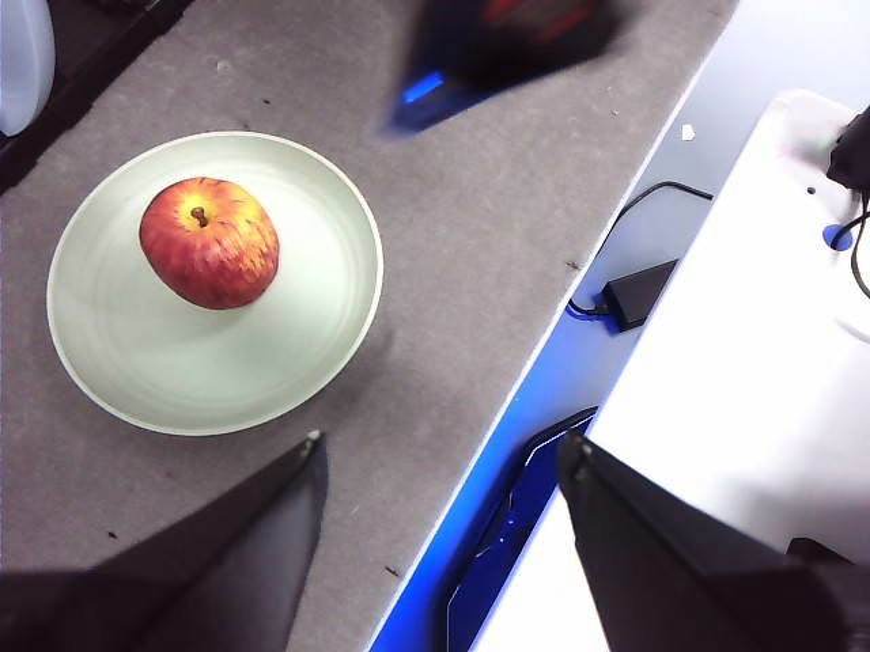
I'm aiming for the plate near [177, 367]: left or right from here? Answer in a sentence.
Measured against the claw, the plate near [177, 367] lies left.

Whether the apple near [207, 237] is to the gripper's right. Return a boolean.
false

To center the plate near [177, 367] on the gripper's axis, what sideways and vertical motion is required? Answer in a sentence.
Aligning the claw with the plate near [177, 367] in the gripper frame takes 16.3 cm left and 8.3 cm down.

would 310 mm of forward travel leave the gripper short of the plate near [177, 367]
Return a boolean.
false

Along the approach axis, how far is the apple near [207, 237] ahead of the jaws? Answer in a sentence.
Along the tool axis, the apple near [207, 237] sits beyond the tool tip by 21.4 cm.

